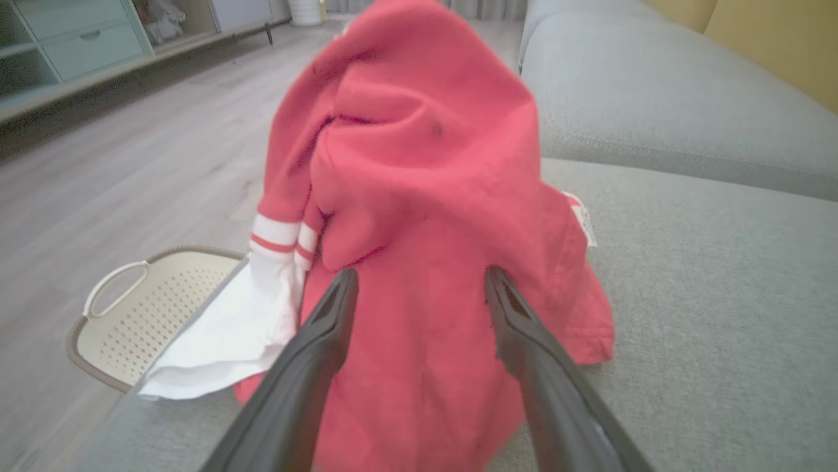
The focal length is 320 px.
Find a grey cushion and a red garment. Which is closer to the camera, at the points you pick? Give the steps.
Grey cushion: at (656, 102), depth ≈ 48.7 cm
Red garment: at (402, 172), depth ≈ 9.9 cm
Compare the depths: 9.9 < 48.7
Closer: red garment
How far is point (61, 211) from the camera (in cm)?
89.0
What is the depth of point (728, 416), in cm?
14.4
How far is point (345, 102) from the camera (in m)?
0.113
